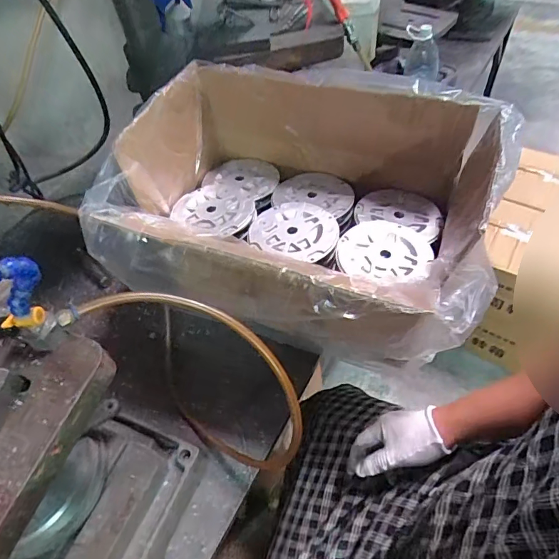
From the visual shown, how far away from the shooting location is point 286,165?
791 mm

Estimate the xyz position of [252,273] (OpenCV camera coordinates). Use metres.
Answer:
(-0.031, -0.007, 0.499)

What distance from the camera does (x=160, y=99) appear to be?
0.65 meters

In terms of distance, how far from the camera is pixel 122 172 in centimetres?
61.0

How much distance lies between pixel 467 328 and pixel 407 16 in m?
1.29

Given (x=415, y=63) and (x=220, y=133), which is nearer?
(x=220, y=133)

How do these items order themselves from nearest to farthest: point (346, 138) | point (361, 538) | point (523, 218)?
point (361, 538) < point (346, 138) < point (523, 218)

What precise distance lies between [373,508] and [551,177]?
1100mm

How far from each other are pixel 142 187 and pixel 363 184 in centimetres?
36.9

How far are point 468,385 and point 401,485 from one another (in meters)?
0.89

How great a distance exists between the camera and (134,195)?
2.120 feet

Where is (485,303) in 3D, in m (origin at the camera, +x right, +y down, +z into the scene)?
(0.223, 0.026, 0.474)

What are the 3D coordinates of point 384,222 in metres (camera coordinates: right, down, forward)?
(0.162, -0.089, 0.676)

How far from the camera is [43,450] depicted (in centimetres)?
37.4

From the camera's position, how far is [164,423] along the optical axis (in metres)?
0.70

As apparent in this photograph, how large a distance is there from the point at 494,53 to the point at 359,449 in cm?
165.4

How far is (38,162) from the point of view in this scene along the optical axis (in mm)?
1185

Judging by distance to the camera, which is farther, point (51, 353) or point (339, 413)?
point (339, 413)

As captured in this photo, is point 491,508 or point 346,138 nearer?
point 491,508

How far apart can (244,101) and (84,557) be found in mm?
683

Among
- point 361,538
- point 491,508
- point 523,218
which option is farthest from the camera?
point 523,218

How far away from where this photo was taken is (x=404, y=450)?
1.720 feet

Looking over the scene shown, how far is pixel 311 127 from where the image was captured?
697mm
